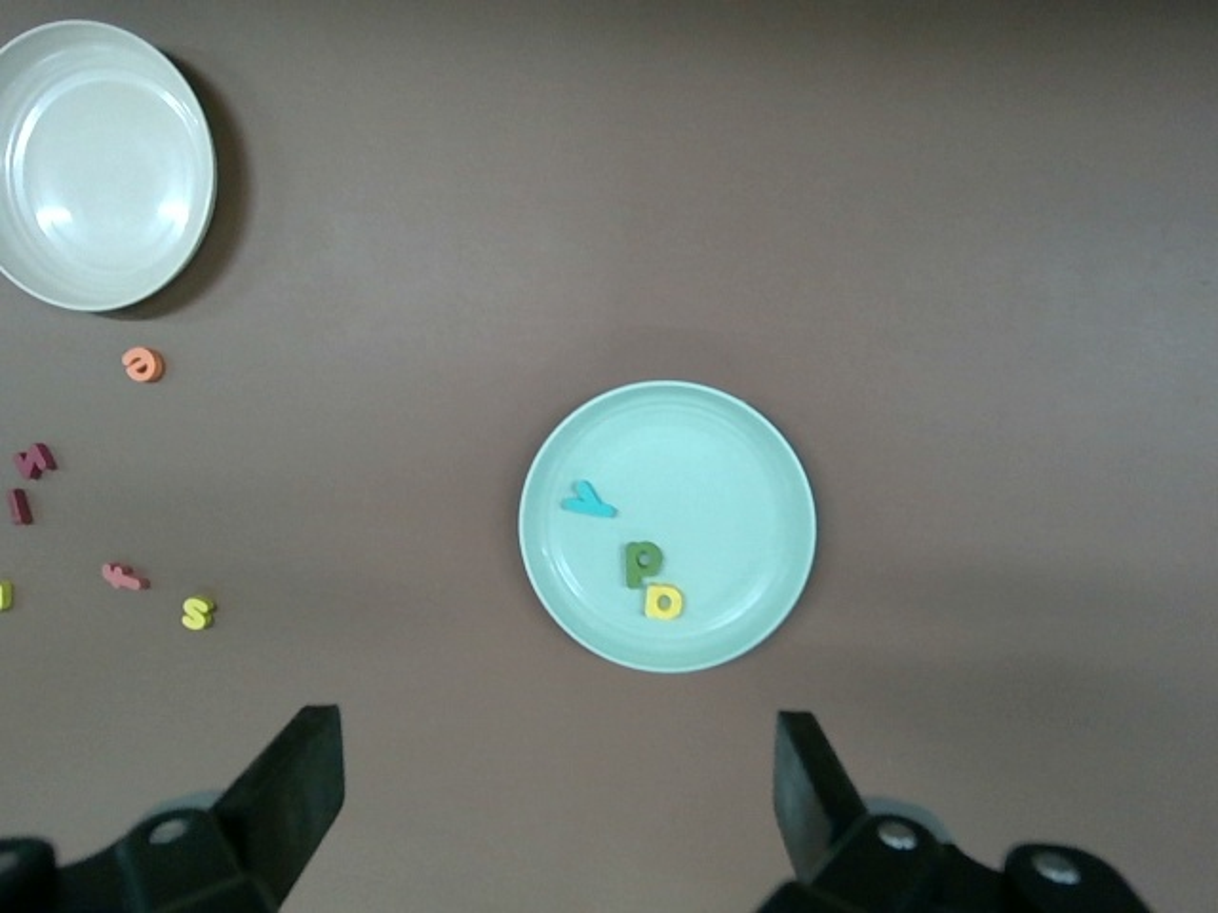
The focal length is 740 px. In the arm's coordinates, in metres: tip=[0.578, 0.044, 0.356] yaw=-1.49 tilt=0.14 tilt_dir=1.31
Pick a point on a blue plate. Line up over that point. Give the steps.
Blue plate: at (670, 512)
Going straight down, the gripper lands at: (658, 508)
Gap right in the image: about 0.009 m
Gap up in the image: about -0.003 m
Image right, in the arm's axes = (cos(yaw), sin(yaw)) = (cos(-1.49), sin(-1.49)) = (0.081, -0.997)
Image up, in the arm's axes = (-sin(yaw), cos(yaw)) = (0.997, 0.081)
Move = gap right * image right + gap up * image up = 0.009 * (0.081, -0.997) + (-0.003) * (0.997, 0.081) = (-0.002, -0.009) m
New position = tip + move = (0.578, 0.044) + (-0.002, -0.009) = (0.576, 0.035) m
Length of the move = sqrt((-0.002)^2 + (-0.009)^2) = 0.009 m
Lined up to begin with (within 0.02 m)? 0.009 < 0.02, so yes
